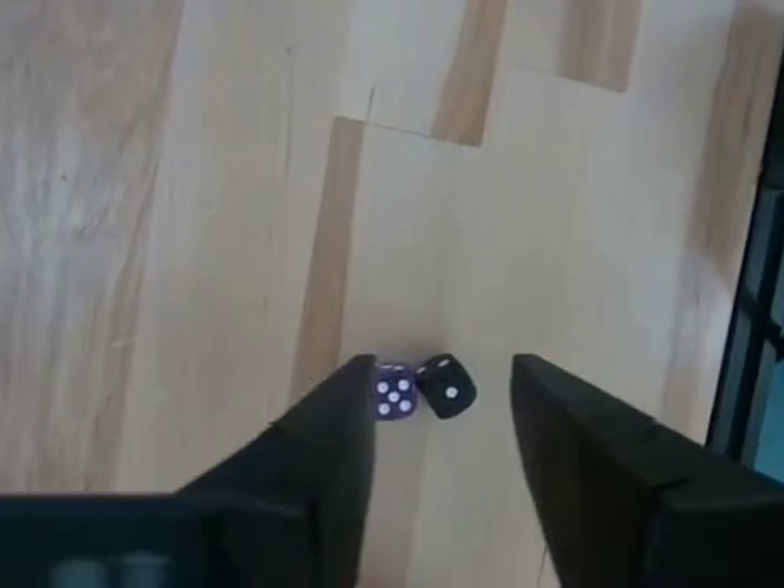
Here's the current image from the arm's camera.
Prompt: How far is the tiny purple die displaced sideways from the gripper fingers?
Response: Left: 1.1 cm.

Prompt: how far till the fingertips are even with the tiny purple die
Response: About 3.9 cm.

